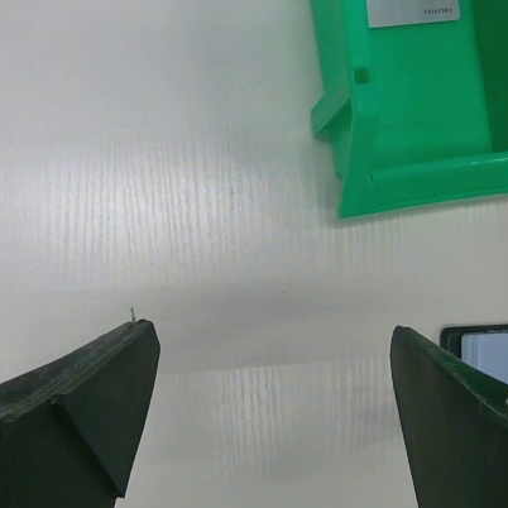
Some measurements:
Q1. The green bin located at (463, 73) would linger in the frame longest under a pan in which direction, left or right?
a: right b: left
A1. a

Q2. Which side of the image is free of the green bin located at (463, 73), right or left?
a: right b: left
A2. b

